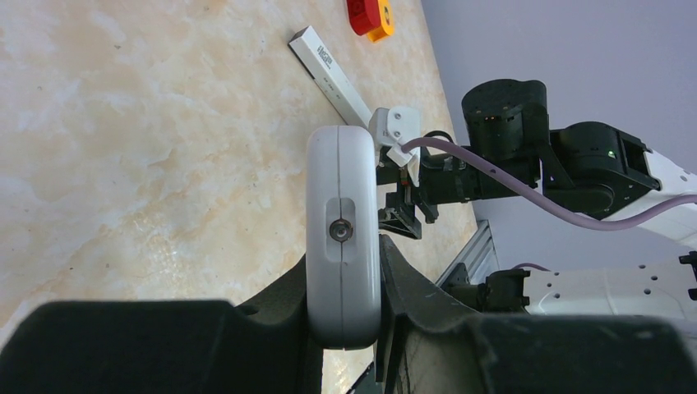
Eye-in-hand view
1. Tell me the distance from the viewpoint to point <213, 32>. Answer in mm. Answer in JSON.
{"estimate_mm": 338}
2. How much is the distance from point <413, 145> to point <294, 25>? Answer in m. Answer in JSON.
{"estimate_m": 0.230}
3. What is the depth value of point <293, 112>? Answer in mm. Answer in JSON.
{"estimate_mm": 407}
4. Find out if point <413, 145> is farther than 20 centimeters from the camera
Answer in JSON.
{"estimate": true}
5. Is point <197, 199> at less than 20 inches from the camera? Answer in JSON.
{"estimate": true}
